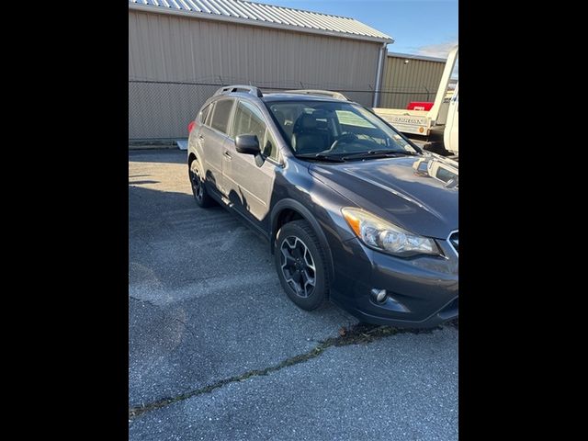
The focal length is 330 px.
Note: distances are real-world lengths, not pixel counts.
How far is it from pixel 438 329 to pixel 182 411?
2.00 metres

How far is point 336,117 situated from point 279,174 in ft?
3.99

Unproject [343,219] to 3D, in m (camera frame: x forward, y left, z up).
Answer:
(2.35, -0.35, 0.01)

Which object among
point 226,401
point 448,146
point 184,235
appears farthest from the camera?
point 448,146

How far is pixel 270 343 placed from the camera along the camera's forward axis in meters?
2.48

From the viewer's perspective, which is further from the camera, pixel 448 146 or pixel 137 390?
pixel 448 146

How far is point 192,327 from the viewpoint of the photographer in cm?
262

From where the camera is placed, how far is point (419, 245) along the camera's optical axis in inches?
86.0

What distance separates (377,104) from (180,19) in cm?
827

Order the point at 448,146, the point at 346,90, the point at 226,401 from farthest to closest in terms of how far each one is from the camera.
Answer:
the point at 346,90 → the point at 448,146 → the point at 226,401

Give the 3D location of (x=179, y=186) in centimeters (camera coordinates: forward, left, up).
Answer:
(662, 228, 69)

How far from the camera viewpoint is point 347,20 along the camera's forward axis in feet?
51.6

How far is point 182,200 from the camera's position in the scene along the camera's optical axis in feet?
18.7

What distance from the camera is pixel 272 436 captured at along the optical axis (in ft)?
5.87

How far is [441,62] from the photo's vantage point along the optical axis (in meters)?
16.2

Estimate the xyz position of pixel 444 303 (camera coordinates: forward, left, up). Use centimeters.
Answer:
(218, -99, -55)

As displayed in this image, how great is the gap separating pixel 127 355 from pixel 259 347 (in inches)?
59.5

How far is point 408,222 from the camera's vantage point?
2.23 metres

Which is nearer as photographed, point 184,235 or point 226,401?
point 226,401

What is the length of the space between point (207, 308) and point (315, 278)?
1002mm

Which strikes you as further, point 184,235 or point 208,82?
point 208,82

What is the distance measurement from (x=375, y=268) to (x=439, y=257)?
0.42m

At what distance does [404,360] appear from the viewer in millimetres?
2377
